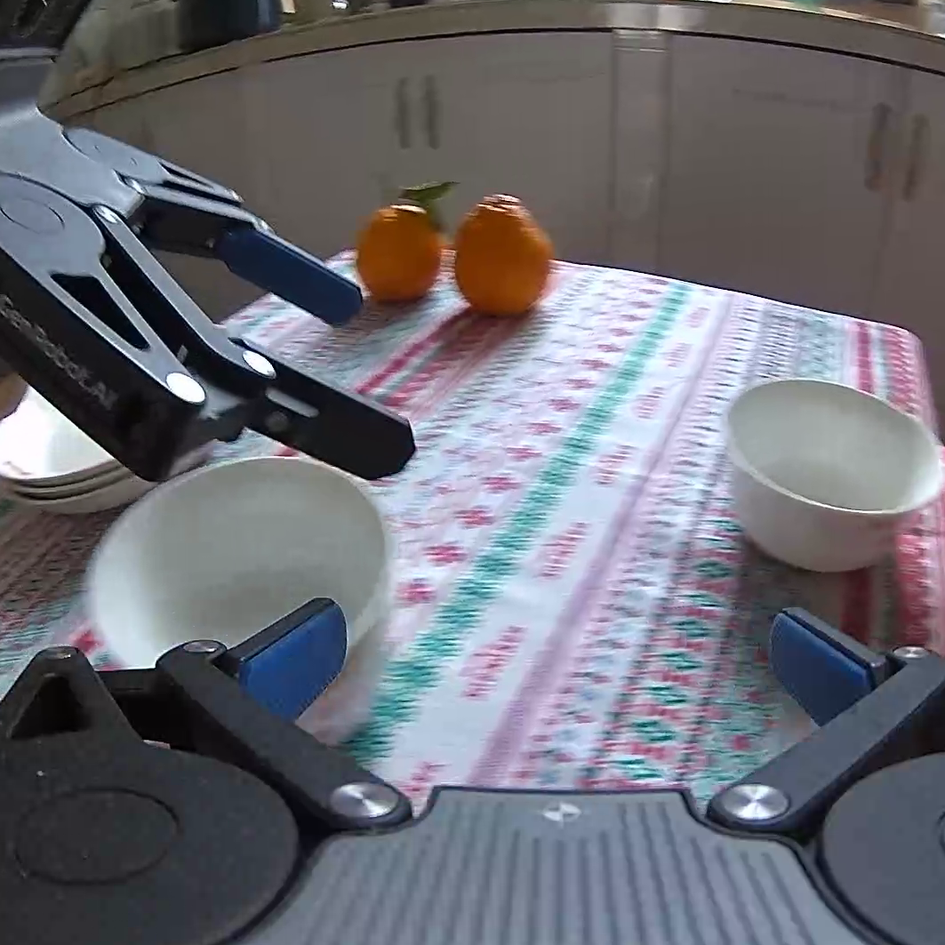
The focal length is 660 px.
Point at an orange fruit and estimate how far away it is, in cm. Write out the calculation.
Position in the image: (501, 249)
Edge pixels: (455, 255), (552, 255)
Size in pixels = 552 - 455 = 97 px
Real size ~ 7.5 cm
Depth = focal length * real size / size in pixels = 660 * 7.5 / 97 = 51.0 cm
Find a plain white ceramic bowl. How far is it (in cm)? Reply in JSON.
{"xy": [832, 469], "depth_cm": 32.8}
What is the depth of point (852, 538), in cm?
25.7
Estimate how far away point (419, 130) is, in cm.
112.1
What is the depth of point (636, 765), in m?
0.216
